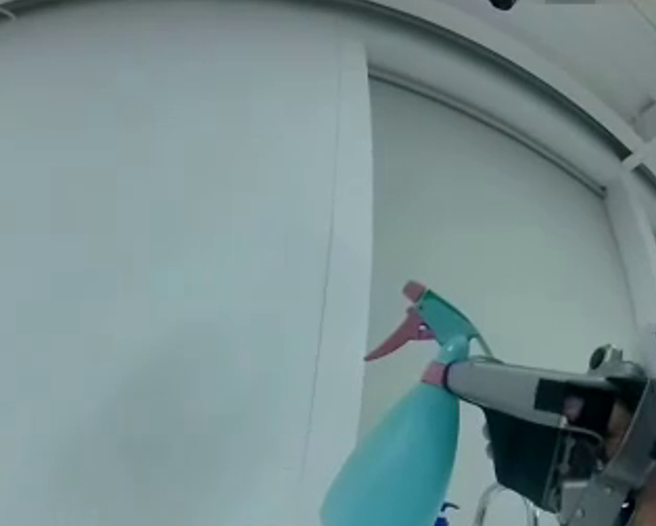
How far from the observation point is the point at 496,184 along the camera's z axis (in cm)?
127.4

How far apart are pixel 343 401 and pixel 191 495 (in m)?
0.33

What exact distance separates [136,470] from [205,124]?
0.81 metres

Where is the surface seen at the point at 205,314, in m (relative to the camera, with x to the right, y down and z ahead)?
(-0.223, 0.087, 0.549)

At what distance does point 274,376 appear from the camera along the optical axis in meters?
0.53

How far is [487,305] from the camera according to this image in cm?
96.6

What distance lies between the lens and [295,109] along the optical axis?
894 millimetres

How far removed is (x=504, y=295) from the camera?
3.318 feet

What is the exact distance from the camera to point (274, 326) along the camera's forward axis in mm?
577

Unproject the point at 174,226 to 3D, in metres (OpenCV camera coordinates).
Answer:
(-0.309, -0.089, 0.619)

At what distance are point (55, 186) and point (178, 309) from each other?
455 millimetres

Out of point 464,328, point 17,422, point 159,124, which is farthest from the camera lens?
point 159,124

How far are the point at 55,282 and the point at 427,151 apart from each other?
123.2 cm

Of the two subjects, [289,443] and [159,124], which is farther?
[159,124]

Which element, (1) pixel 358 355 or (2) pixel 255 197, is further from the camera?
(2) pixel 255 197

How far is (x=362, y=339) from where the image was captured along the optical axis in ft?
2.03

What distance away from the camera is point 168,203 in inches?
25.29

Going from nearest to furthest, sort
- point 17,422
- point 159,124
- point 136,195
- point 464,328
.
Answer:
1. point 464,328
2. point 17,422
3. point 136,195
4. point 159,124

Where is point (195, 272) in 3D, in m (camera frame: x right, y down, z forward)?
(-0.253, 0.009, 0.583)

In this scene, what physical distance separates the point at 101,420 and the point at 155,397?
110mm

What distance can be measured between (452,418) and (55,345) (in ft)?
2.08

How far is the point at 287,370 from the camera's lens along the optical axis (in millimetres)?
544

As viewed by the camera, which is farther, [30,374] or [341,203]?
[341,203]
